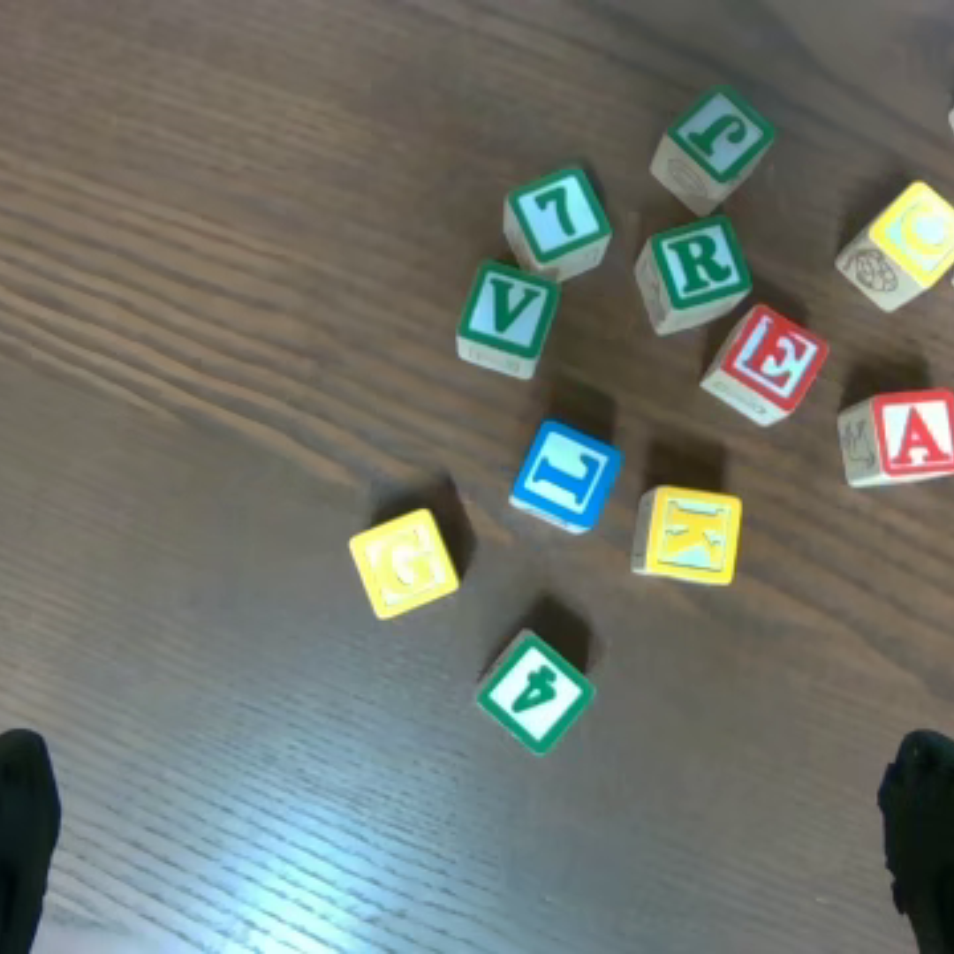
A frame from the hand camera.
5cm wide hole, the red-lettered wooden cube @ (764, 369) pass or not
Answer:
yep
Quick one: is the blue cube @ (571, 467) under 2cm wide?
Answer:
nope
What's the actual width across the yellow cube @ (406, 568)? In centimeters, please. Just the number.
Answer:
2.9
How far is the red-lettered wooden cube @ (764, 369) to the yellow cube @ (406, 568)? In centimeters, please. Just the number.
Answer:
14.2
